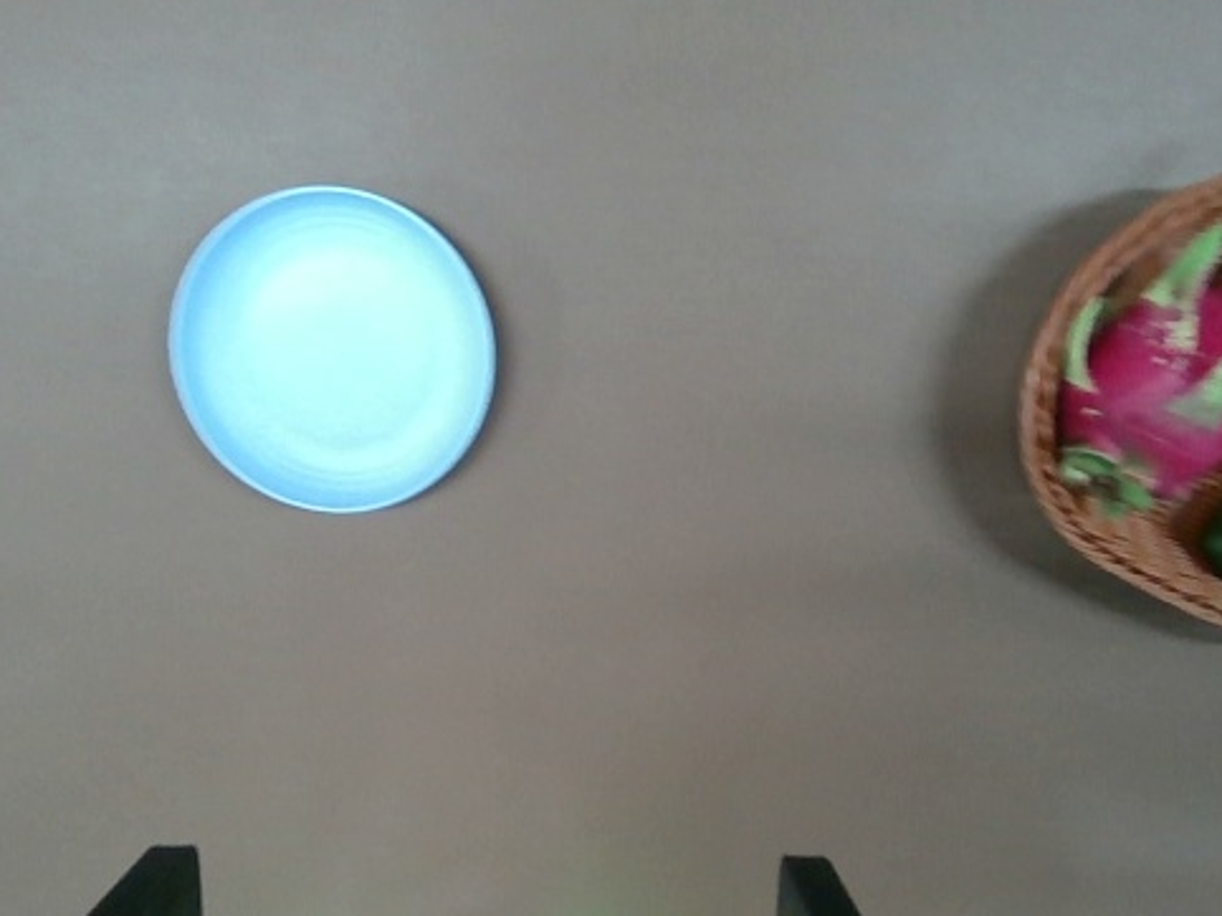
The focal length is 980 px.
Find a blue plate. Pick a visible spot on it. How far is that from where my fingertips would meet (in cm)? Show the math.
Where the fingertips would meet: at (490, 912), depth ≈ 16.4 cm
Blue plate: at (332, 327), depth ≈ 61.7 cm
Ahead = object depth - fingertip depth = 61.7 - 16.4 = 45.3 cm
Right of the fingertips ≈ -12.8 cm
Down from the fingertips ≈ -19.7 cm
Distance = √(ahead² + right² + down²) = √(45.3² + (-12.8)² + (-19.7)²) = 51.0 cm
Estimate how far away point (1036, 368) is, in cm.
55.2
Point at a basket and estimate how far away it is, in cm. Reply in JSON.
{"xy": [1147, 545], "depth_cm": 60.8}
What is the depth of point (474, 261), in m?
0.610
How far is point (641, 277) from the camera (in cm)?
61.0
